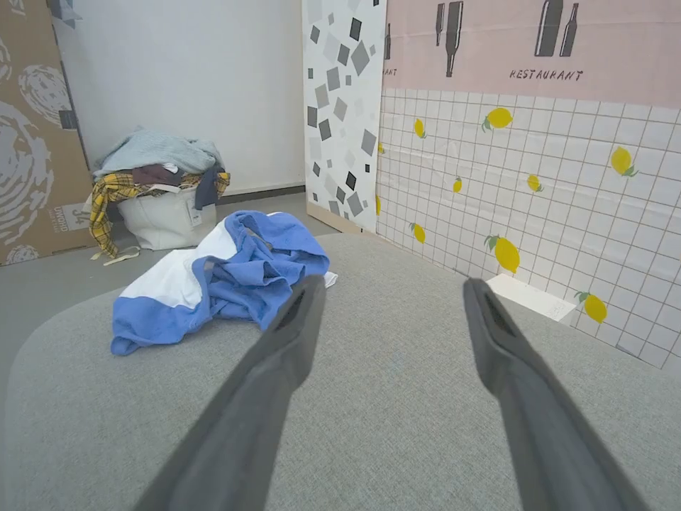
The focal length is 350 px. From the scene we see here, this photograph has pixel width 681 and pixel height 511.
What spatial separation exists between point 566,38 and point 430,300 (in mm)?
703

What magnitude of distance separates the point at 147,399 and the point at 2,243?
4.727 feet

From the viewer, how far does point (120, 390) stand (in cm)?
33.3

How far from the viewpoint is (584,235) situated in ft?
2.512

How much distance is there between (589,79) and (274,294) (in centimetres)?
79.2

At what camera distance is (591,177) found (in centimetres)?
72.3

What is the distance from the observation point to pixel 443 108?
99.9 cm

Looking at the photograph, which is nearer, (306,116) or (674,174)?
(674,174)

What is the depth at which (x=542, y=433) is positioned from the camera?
0.058m

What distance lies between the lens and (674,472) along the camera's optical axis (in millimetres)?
217

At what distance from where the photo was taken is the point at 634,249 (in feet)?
2.244

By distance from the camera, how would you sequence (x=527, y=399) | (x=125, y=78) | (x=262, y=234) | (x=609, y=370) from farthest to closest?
(x=125, y=78), (x=262, y=234), (x=609, y=370), (x=527, y=399)

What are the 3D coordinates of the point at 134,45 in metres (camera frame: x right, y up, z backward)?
(-0.860, 0.879, -1.523)

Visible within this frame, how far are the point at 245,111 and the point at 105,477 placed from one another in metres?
1.853

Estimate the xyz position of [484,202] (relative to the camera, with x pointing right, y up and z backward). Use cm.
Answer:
(41.7, 15.2, -96.5)

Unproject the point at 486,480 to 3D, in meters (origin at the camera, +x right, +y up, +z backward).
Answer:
(0.100, -0.154, -0.225)

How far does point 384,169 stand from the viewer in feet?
4.181

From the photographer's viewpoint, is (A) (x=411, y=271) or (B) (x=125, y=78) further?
(B) (x=125, y=78)

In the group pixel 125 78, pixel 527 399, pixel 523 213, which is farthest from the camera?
pixel 125 78

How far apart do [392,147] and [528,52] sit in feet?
1.715

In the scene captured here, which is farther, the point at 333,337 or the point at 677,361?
the point at 677,361

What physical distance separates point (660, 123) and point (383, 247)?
600 millimetres

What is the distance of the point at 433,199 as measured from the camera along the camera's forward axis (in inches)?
44.13
